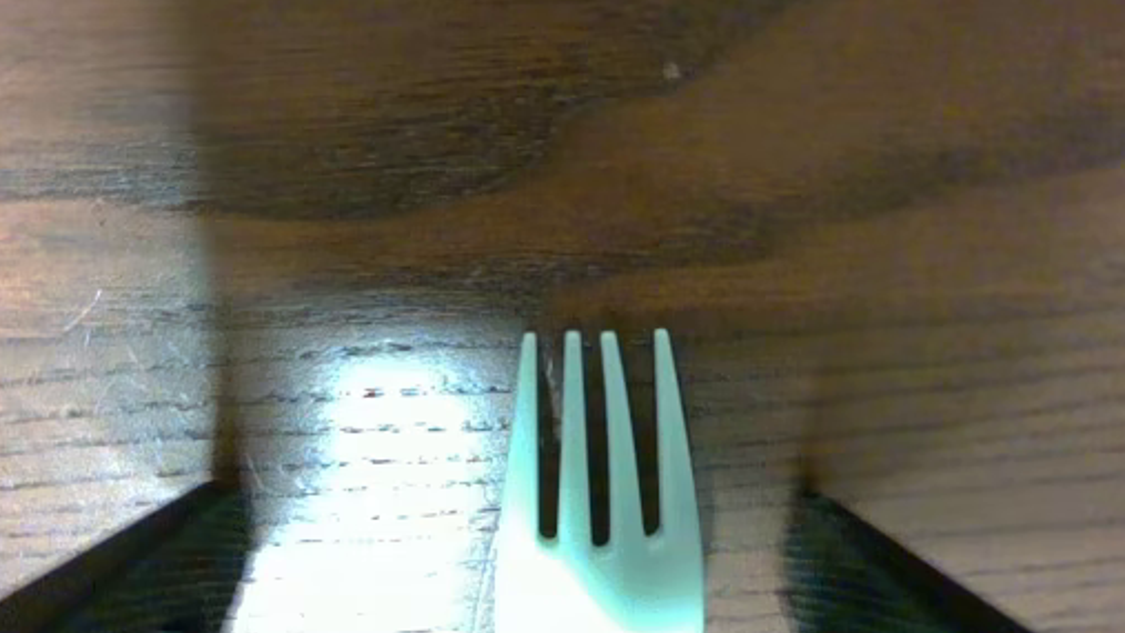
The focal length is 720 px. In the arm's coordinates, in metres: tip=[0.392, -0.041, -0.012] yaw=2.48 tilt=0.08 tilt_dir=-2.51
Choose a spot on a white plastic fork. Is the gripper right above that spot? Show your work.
White plastic fork: pixel (598, 609)
Spot straight below the gripper: (508, 546)
Gap right in the image ≈ 0.010 m
Gap up in the image ≈ -0.002 m
Image right, in the arm's axes = (cos(yaw), sin(yaw)) = (cos(2.48), sin(2.48)) = (-0.789, 0.614)
Image up, in the arm's axes = (-sin(yaw), cos(yaw)) = (-0.614, -0.789)
Move = gap right × image right + gap up × image up = 0.010 × (-0.789, 0.614) + (-0.002) × (-0.614, -0.789) = (-0.007, 0.008) m
Goal = tip + move = (0.392, -0.041) + (-0.007, 0.008) = (0.385, -0.033) m
Distance to move = √((-0.007)² + 0.008²) = 0.011 m
Lined up (within 0.02 m)? 0.011 < 0.02, so yes
